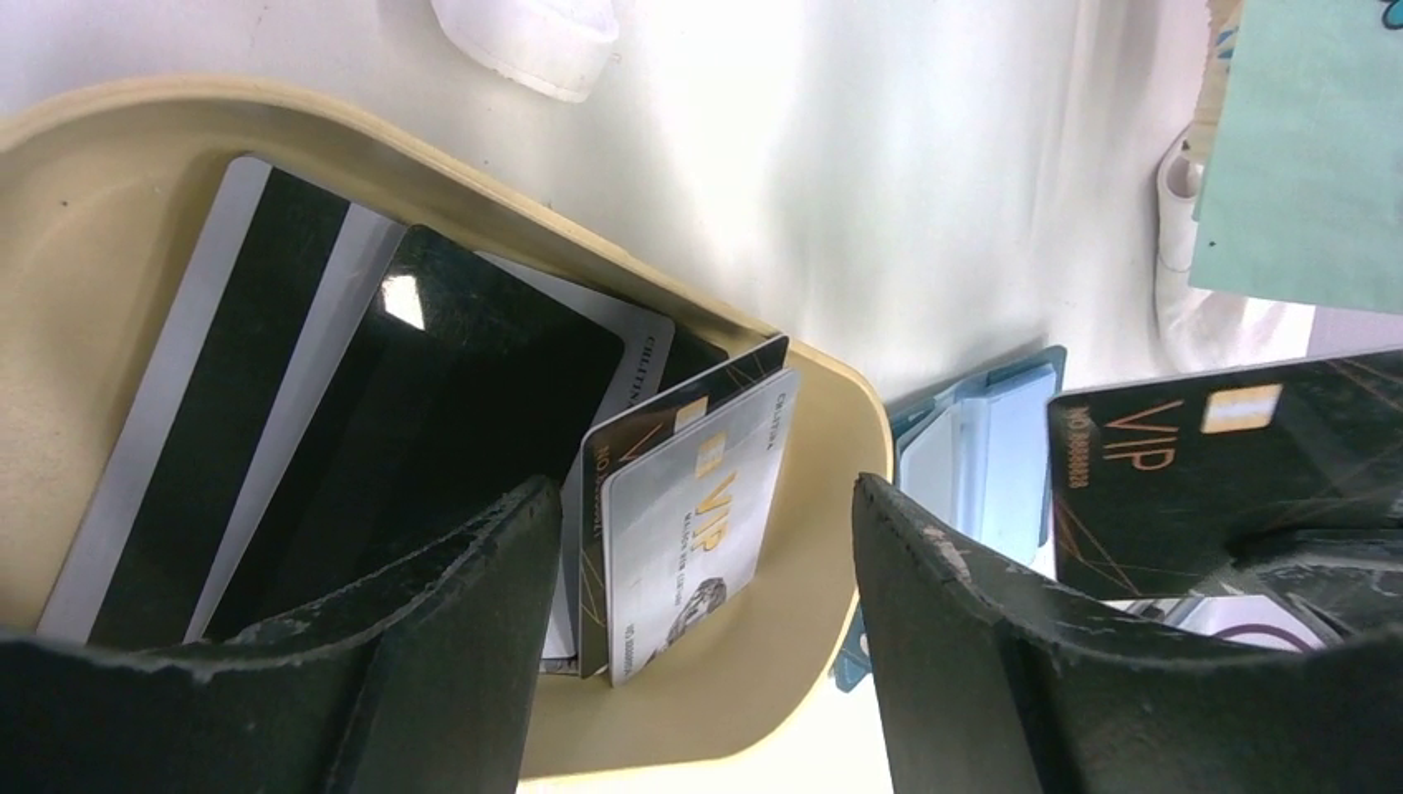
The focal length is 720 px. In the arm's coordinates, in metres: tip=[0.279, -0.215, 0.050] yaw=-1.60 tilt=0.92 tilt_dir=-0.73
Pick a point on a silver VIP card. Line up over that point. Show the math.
Silver VIP card: at (689, 497)
Spot straight below the gripper: (690, 483)
Offset right in the image: about 0.001 m
Offset up in the image: about -0.005 m
Image right, in the arm's axes = (cos(yaw), sin(yaw)) = (cos(-1.60), sin(-1.60)) = (-0.029, -1.000)
Image up, in the arm's axes = (-sin(yaw), cos(yaw)) = (1.000, -0.029)
Move = offset right * image right + offset up * image up = 0.001 * (-0.029, -1.000) + (-0.005) * (1.000, -0.029) = (-0.005, -0.001) m
New position = tip + move = (0.279, -0.215) + (-0.005, -0.001) = (0.274, -0.216) m
Length of the move = sqrt((-0.005)^2 + (-0.001)^2) = 0.005 m
Lined up before moving (within 0.02 m)? 0.005 < 0.02, so yes
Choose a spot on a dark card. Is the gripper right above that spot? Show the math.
Dark card: at (1205, 462)
Spot straight below the gripper: (690, 483)
Offset right in the image: about 0.042 m
Offset up in the image: about 0.015 m
Image right, in the arm's axes = (cos(yaw), sin(yaw)) = (cos(-1.60), sin(-1.60)) = (-0.029, -1.000)
Image up, in the arm's axes = (-sin(yaw), cos(yaw)) = (1.000, -0.029)
Move = offset right * image right + offset up * image up = 0.042 * (-0.029, -1.000) + 0.015 * (1.000, -0.029) = (0.014, -0.042) m
New position = tip + move = (0.279, -0.215) + (0.014, -0.042) = (0.293, -0.257) m
Length of the move = sqrt(0.014^2 + (-0.042)^2) = 0.044 m
Lined up (within 0.02 m)? 0.044 >= 0.02, so no
